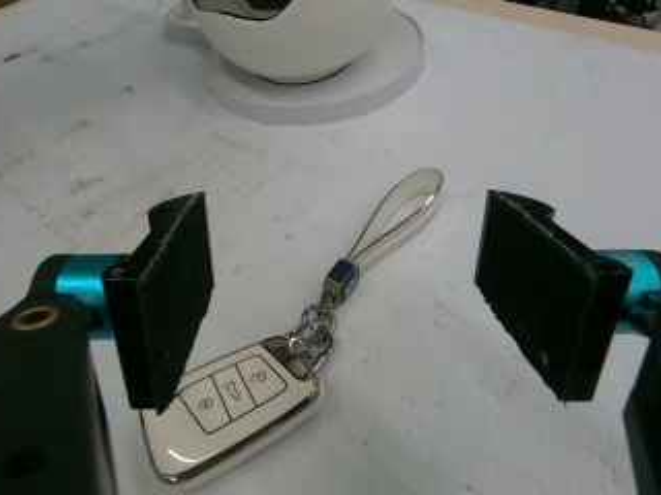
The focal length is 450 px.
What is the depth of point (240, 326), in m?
0.21
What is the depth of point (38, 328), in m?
0.07
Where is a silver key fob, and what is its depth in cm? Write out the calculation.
Location: (250, 394)
Edge pixels: (151, 457), (302, 363)
Span in the image = √((302 - 151)² + (457 - 363)²) = 178 px
Actual span ≈ 6.2 cm
Distance from the camera = focal length · actual span / span in the image = 450 · 6.2 / 178 = 15.7 cm
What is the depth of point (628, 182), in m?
0.23
